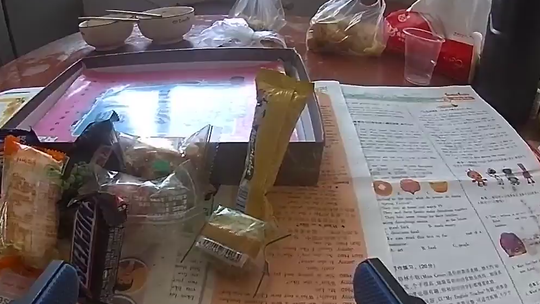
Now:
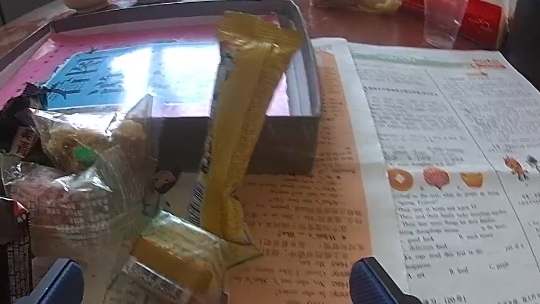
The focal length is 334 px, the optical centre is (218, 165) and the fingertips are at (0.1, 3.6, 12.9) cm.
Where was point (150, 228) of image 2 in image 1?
[213, 216]
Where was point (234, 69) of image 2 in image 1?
[269, 109]
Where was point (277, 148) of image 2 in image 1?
[293, 166]
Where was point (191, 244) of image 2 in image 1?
[244, 225]
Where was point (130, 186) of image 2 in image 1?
[196, 188]
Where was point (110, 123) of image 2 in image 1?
[179, 144]
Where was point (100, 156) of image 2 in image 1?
[179, 166]
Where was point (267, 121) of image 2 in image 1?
[288, 146]
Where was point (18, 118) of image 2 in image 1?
[102, 137]
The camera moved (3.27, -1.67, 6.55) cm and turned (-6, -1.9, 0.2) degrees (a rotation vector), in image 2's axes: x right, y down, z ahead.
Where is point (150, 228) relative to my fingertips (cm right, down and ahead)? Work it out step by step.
In image 1: (213, 216)
Lens distortion: small
Without the rotation = (213, 216) rotated by (6, 1.9, -0.2) degrees = (224, 181)
Shift in x = 224 - 150 = 74 px
Pixels from centre = 224 - 218 = 6 px
Depth = (focal length × move right - pixels from centre × move ahead) / shift = (334 × 3.27 - 6 × 6.55) / 74 = (1092.18 - 39.3) / 74 = 1052.88 / 74 = 14.2 cm
Right of the camera = (x - centre x) × depth / focal length = (150 - 218) × 14.2 / 334 = -2.9 cm
Down from the camera = (y - centre y) × depth / focal length = (228 - 165) × 14.2 / 334 = 2.7 cm
Offset = (right, down, depth) - fingertips = (-2.9, 2.7, 14.2) - (0.1, 3.6, 12.9) = (-3.0, -0.9, 1.3) cm
If I closed now, would that point be between the fingertips? maybe
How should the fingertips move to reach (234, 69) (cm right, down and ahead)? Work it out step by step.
In image 1: (269, 109)
Lens distortion: small
Without the rotation = (269, 109) rotated by (6, 1.9, -0.2) degrees = (281, 72)
Shift in x = 281 - 234 = 47 px
Pixels from centre = 281 - 218 = 63 px
Depth = (focal length × move right - pixels from centre × move ahead) / shift = (334 × 3.27 - 63 × 6.55) / 47 = (1092.18 - 412.65) / 47 = 679.53 / 47 = 14.5 cm
Right of the camera = (x - centre x) × depth / focal length = (234 - 218) × 14.5 / 334 = 0.7 cm
Down from the camera = (y - centre y) × depth / focal length = (69 - 165) × 14.5 / 334 = -4.2 cm
Offset = (right, down, depth) - fingertips = (0.7, -4.2, 14.5) - (0.1, 3.6, 12.9) = (0.6, -7.8, 1.6) cm
If I closed now, would that point be between the fingertips? no
